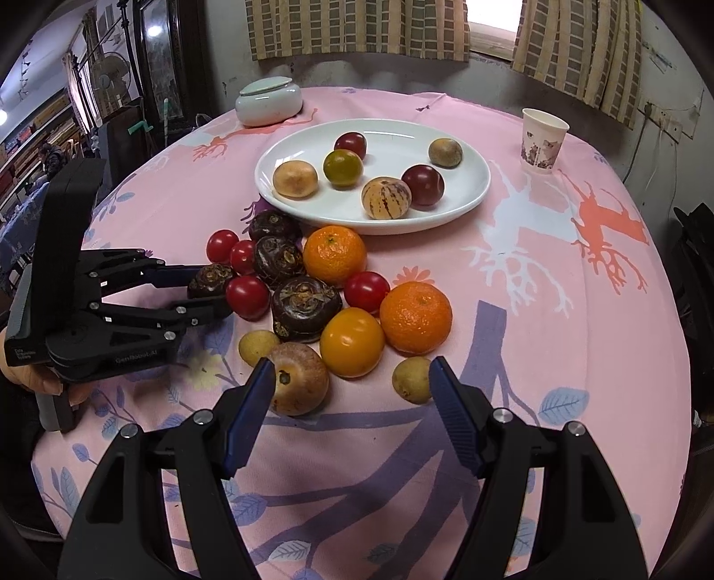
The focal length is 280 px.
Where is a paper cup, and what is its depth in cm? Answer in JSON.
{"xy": [544, 131], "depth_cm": 25.1}
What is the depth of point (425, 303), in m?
0.156
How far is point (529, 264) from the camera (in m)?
0.206
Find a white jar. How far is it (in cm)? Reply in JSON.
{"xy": [273, 99], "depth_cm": 40.5}
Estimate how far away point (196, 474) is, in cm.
5.0
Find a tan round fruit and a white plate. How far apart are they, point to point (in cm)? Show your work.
Tan round fruit: pixel (385, 196), depth ≈ 20.8 cm
White plate: pixel (397, 146), depth ≈ 33.1 cm
Gap across the image ≈ 12.6 cm
Depth gap = 33.1 - 20.8 = 12.3 cm
Straight-line distance = sqrt(gap across the image^2 + depth gap^2) = sqrt(12.6^2 + 12.3^2) = 17.6 cm
